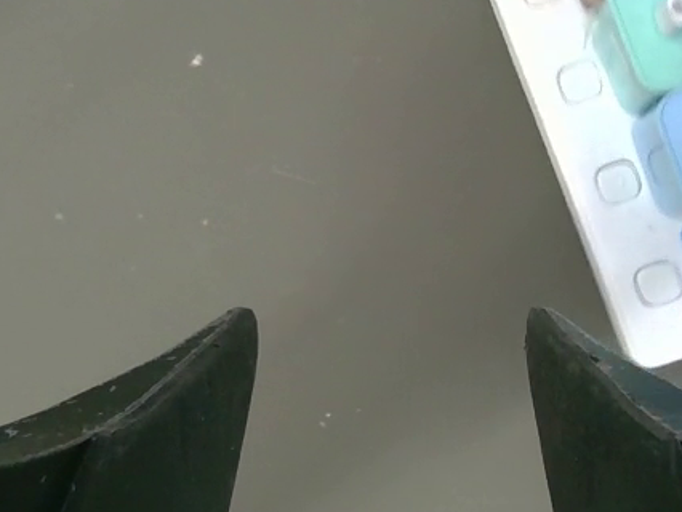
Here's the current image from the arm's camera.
**Would it be wrong to say the gripper is to the left of the white power strip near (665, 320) in the wrist camera image?**
no

**In which direction, right or left, would the teal plug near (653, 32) travel across the frame if it were taken away from the middle?**
right

